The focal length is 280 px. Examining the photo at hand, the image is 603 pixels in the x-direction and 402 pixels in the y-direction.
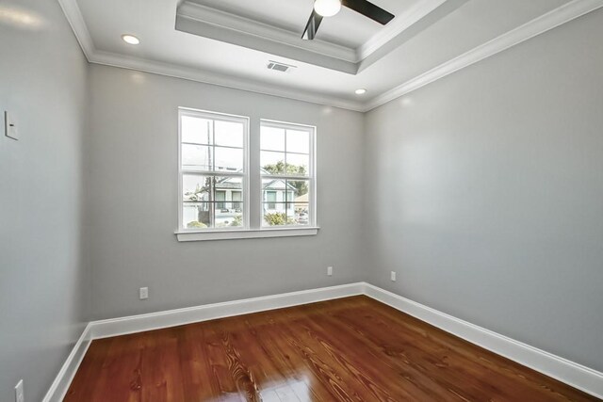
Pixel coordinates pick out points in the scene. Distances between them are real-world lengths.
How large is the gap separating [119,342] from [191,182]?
5.41 ft

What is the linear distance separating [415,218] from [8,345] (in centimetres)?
334

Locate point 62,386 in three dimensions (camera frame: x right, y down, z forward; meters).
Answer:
(-1.57, 1.22, 1.88)

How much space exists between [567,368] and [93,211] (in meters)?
4.03

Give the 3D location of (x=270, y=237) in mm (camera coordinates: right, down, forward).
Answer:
(-372, 446, 3455)

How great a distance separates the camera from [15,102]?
53.0 inches

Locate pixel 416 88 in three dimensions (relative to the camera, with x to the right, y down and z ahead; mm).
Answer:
(1317, -1280, 3250)

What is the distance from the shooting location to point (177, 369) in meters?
2.20

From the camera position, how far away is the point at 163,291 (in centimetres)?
291

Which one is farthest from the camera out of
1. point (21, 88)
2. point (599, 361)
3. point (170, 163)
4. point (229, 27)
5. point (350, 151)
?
point (350, 151)

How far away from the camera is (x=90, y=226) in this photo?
2637mm

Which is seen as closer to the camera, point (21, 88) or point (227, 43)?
point (21, 88)

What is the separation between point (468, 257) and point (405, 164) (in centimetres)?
126

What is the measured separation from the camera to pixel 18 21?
4.45ft

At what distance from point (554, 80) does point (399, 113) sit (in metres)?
1.54

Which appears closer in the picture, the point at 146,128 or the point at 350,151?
the point at 146,128

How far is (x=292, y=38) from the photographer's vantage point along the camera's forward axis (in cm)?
272

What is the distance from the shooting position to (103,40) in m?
2.45

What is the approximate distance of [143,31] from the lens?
2.34m

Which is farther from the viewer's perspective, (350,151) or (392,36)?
(350,151)

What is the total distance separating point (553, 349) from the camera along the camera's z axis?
6.97 feet

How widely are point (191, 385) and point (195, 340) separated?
2.23ft

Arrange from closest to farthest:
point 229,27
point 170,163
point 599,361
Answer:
1. point 599,361
2. point 229,27
3. point 170,163
